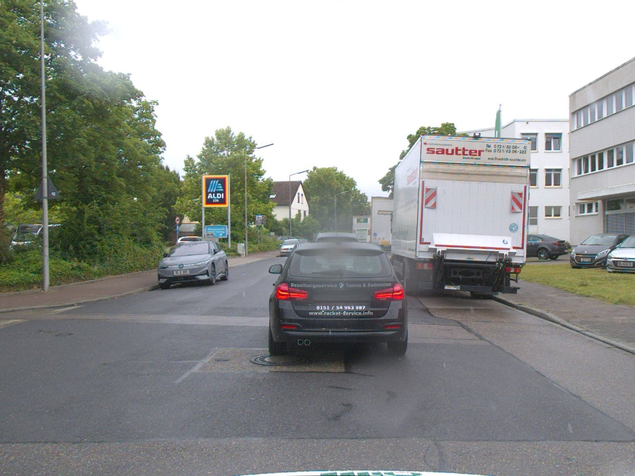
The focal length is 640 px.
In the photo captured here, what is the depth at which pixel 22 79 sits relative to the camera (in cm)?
1903

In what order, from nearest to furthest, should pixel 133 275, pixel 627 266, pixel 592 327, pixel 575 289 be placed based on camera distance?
pixel 592 327
pixel 575 289
pixel 627 266
pixel 133 275

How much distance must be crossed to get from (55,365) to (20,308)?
831cm

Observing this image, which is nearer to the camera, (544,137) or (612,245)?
(612,245)

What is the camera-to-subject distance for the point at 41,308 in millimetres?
15703

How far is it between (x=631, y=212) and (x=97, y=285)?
35.5m

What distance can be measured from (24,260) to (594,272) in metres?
19.3

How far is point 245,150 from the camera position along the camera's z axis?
63828mm

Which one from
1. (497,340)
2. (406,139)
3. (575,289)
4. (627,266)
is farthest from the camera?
(406,139)

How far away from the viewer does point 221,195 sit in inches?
2041

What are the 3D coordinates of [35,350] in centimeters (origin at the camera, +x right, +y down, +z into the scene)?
(-393, 149, 907)

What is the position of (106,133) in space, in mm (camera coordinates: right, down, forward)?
(-8917, -4217, 27313)

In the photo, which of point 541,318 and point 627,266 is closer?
point 541,318

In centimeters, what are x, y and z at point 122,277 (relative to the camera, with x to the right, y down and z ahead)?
(-776, 148, 2582)

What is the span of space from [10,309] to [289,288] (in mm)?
10261

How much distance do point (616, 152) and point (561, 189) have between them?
849 inches

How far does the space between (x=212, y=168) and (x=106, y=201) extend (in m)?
35.5

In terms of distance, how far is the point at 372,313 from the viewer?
291 inches

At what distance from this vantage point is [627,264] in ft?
73.7

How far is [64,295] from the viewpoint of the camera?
59.7ft

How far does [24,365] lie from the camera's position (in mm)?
7905

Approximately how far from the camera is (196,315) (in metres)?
13.1

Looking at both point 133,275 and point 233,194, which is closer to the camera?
point 133,275
